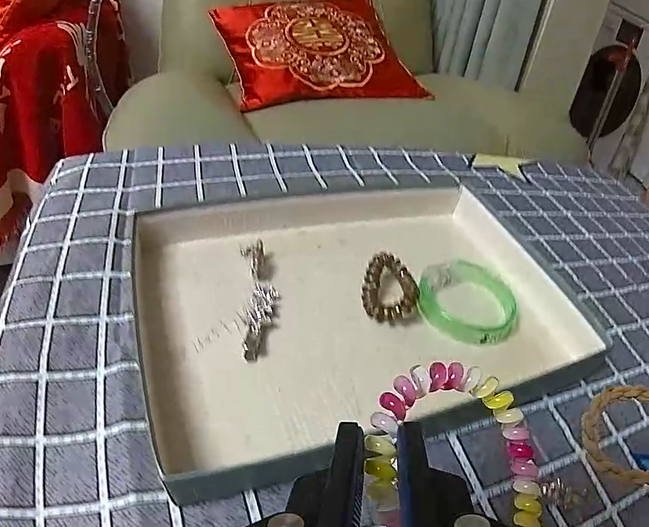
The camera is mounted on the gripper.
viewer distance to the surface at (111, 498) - 7.7 inches
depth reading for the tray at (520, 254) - 13.9 inches
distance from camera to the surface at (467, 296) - 13.3 inches
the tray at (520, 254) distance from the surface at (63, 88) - 31.6 inches
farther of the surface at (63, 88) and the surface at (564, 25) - The surface at (564, 25)
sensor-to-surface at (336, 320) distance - 11.8 inches
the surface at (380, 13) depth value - 46.2 inches
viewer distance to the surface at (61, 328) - 10.6 inches
